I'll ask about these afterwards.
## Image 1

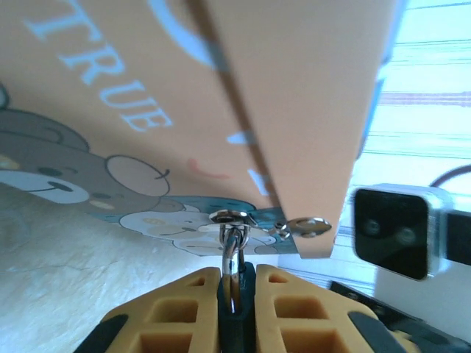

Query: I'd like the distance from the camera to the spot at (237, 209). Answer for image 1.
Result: 3.0 inches
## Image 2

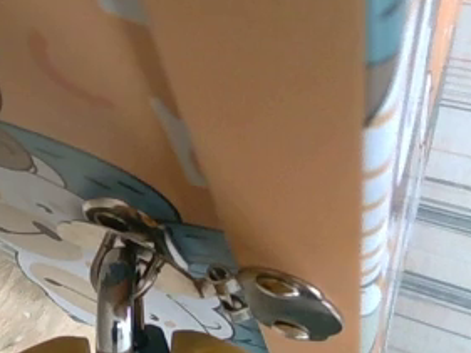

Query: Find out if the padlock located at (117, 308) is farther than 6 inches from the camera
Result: nope
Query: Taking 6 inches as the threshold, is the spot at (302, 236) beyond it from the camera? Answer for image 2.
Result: nope
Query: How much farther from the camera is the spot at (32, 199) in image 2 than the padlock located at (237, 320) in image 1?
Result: 1.0 inches
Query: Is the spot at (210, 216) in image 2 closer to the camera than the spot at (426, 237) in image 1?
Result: yep
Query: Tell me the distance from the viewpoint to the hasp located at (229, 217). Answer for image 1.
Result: 3.1 inches
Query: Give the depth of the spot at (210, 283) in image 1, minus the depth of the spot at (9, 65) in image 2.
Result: 0.8 inches
